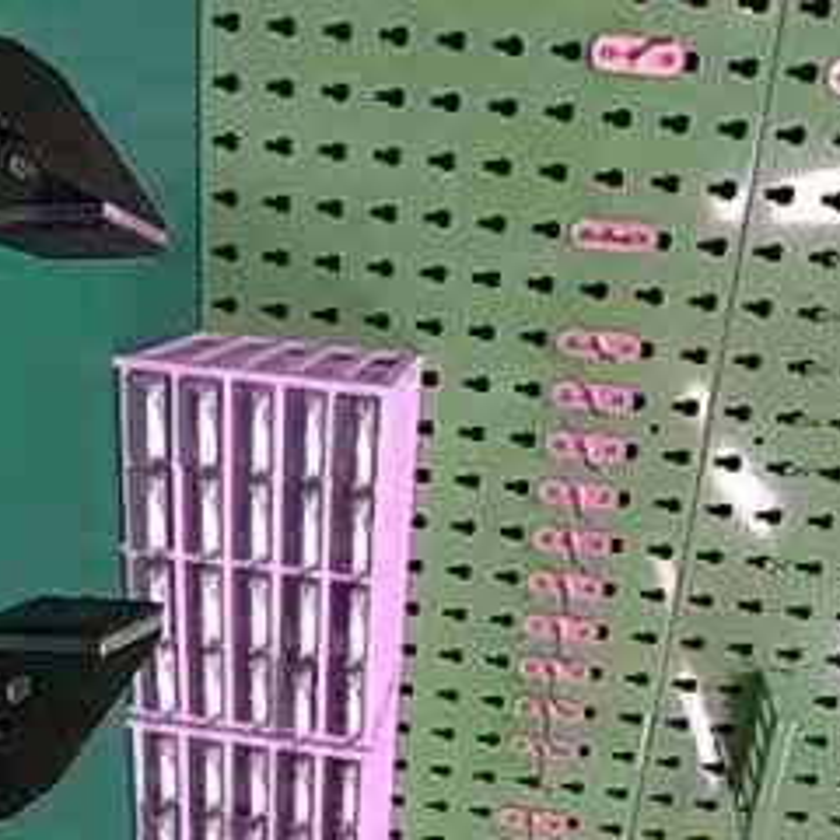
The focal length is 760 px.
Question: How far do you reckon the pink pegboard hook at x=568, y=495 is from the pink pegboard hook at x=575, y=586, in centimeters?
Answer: about 9.9 centimetres

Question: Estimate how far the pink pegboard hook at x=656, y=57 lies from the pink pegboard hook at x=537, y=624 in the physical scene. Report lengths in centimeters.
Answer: about 54.8 centimetres

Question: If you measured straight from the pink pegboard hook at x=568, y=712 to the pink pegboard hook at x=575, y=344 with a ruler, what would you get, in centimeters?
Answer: about 40.0 centimetres

